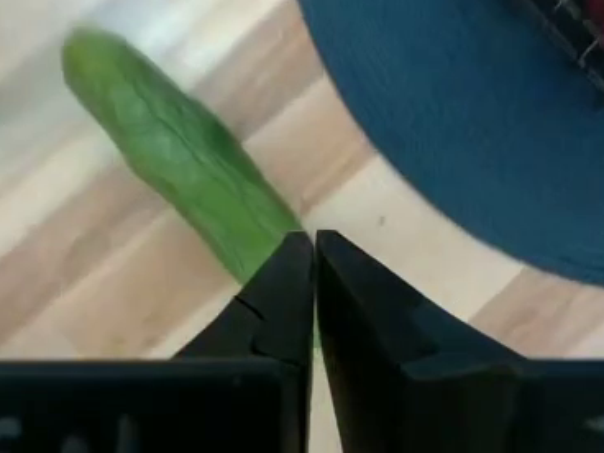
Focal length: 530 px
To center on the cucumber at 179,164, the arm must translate left.
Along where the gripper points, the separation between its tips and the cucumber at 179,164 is 96 mm.
